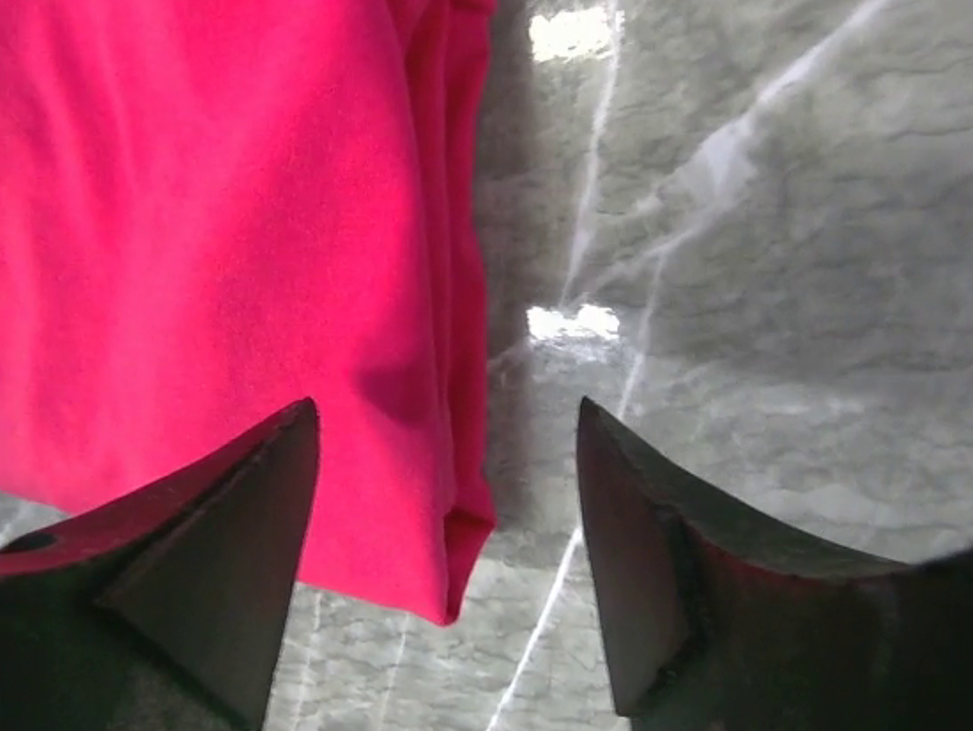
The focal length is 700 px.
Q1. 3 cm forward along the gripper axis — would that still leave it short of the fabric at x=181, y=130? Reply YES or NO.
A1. YES

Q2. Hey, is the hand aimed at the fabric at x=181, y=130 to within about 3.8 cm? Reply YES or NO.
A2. NO

